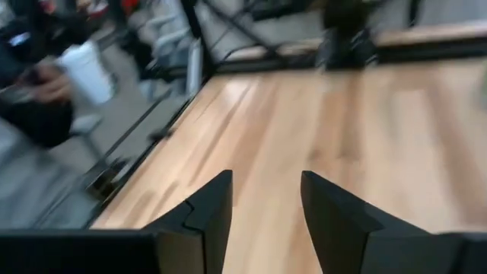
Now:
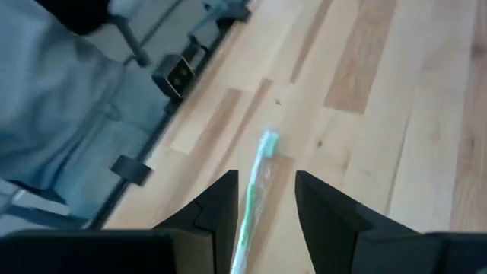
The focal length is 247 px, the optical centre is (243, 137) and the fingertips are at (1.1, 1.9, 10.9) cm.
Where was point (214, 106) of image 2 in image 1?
[134, 202]
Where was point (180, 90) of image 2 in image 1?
[106, 194]
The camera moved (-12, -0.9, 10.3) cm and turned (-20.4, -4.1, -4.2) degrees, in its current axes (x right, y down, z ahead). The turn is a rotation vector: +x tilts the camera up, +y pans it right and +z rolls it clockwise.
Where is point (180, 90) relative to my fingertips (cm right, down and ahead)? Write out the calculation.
Same point in image 1: (106, 194)
Lens distortion: small
With the camera's turn undone = (106, 194) rotated by (20.4, 4.1, 4.2) degrees = (129, 95)
Disparity in x = 129 - 180 = -51 px
Pixels from centre = 129 - 243 = -114 px
Depth = (focal length · move right - pixels from centre · move ahead) / disparity = (247 · (-12) - (-114) · 10.3) / (-51) = (-2964 - (-1174.2)) / (-51) = -1789.8 / (-51) = 35.1 cm
Right of the camera = (x - centre x) · depth / focal length = (180 - 243) · 35.1 / 247 = -9.0 cm
Down from the camera = (y - centre y) · depth / focal length = (90 - 137) · 35.1 / 247 = -6.7 cm
From the fingertips = (right, down, depth) - fingertips = (-9.0, -6.7, 35.1) - (1.1, 1.9, 10.9) = (-10.1, -8.6, 24.2) cm
Between the fingers? no
